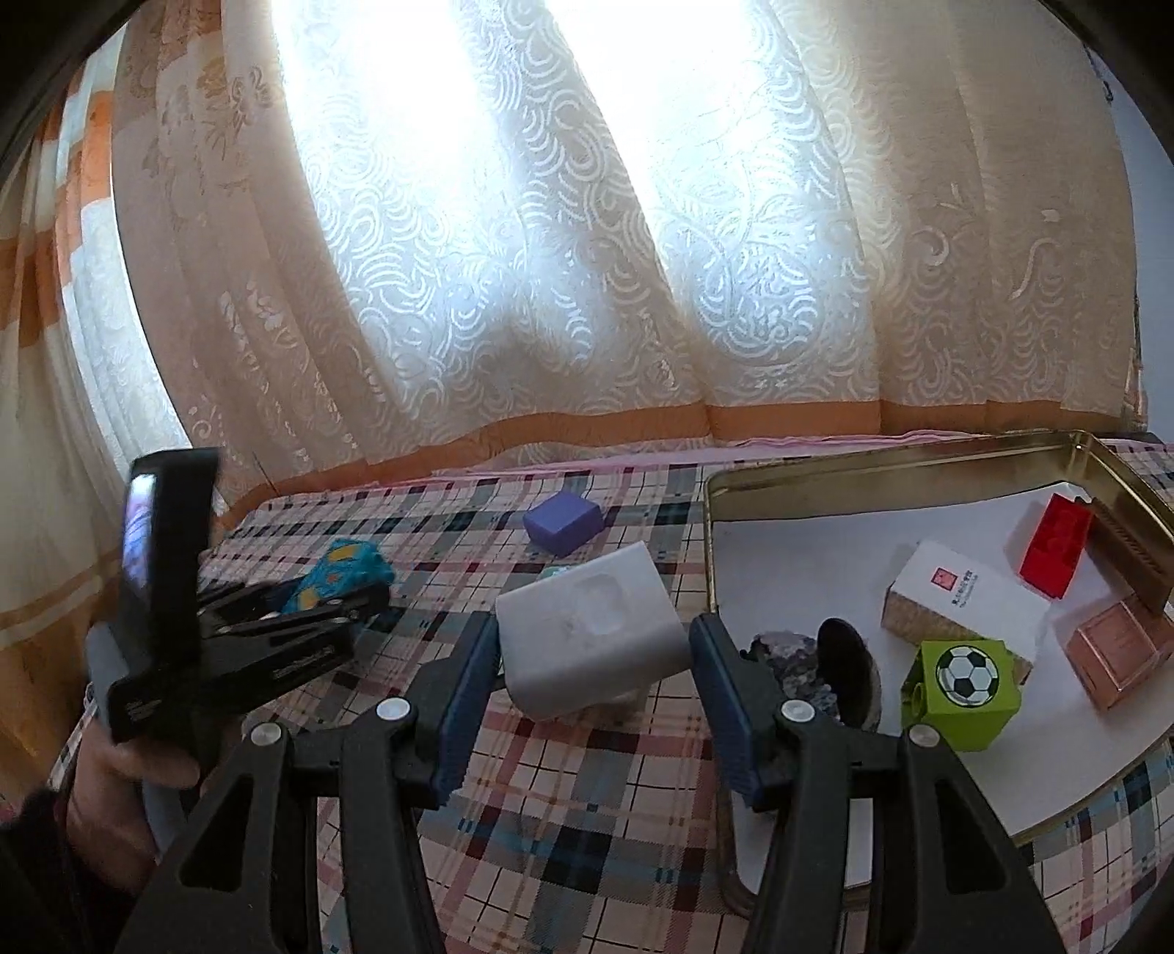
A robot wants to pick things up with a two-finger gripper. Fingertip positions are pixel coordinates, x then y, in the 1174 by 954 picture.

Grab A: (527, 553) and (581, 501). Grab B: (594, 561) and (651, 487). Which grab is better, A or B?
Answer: A

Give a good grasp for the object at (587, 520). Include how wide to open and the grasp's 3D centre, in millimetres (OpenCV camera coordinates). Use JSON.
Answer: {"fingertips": [[528, 567], [597, 495]], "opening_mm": 80, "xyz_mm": [-18, 15, 299]}

